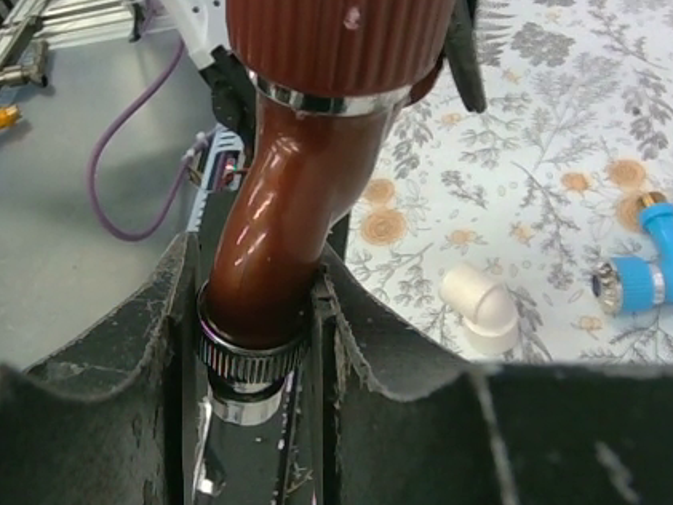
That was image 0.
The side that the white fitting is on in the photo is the right.
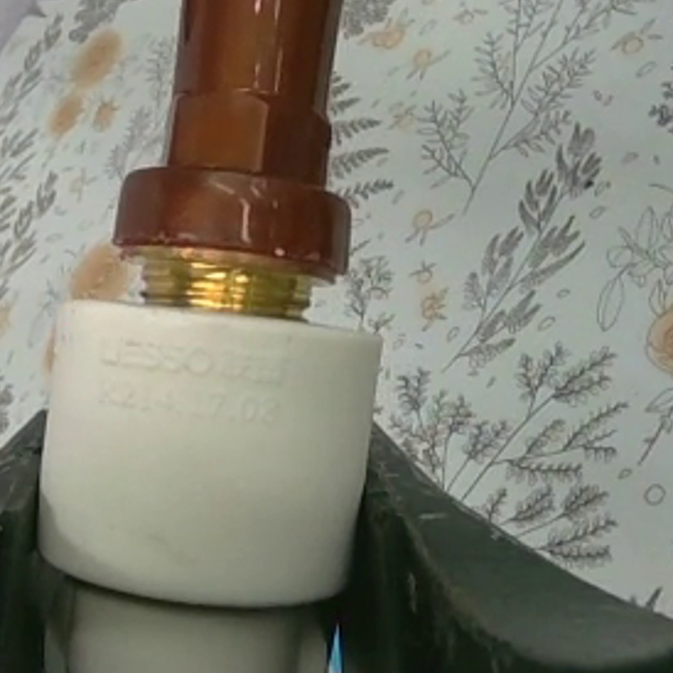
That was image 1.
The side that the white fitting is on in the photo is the left.
